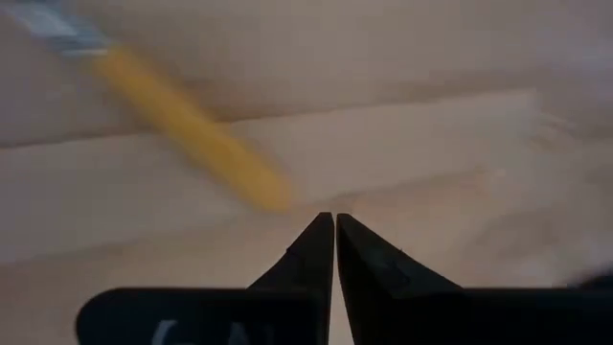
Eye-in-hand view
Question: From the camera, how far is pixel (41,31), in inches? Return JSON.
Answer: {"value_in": 4.2}

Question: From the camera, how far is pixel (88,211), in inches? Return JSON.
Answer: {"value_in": 5.2}

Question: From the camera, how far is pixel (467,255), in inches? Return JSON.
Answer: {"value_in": 10.3}

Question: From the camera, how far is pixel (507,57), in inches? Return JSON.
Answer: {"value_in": 8.1}

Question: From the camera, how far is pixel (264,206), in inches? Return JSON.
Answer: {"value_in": 6.5}

